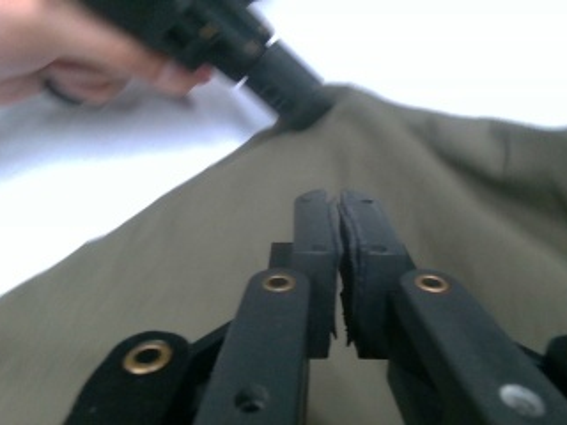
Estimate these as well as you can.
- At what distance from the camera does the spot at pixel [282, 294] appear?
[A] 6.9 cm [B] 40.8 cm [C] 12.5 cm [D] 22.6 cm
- A
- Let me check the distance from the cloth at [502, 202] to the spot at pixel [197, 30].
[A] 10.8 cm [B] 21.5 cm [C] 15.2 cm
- C
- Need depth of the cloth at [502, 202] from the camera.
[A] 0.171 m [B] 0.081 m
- A
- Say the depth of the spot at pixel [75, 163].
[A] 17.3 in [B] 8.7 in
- B
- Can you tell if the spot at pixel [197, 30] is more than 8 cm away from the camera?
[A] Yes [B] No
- A
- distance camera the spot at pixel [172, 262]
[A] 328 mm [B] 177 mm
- B
